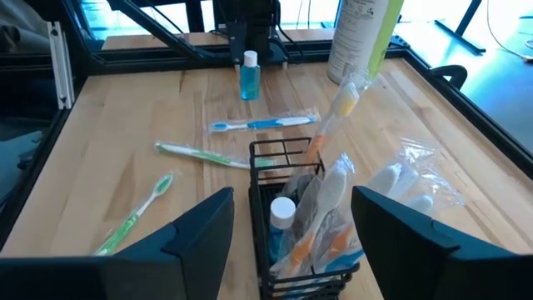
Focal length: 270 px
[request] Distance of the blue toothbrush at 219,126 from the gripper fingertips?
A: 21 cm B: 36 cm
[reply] B
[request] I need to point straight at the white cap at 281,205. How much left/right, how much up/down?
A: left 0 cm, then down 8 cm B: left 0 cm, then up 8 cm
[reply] A
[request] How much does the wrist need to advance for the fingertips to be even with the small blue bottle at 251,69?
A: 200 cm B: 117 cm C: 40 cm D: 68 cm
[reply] C
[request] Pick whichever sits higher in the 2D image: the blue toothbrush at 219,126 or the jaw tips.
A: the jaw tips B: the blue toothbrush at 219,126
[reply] B
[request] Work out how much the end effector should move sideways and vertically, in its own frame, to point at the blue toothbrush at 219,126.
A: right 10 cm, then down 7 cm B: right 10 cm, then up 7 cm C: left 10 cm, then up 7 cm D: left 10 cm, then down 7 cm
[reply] D
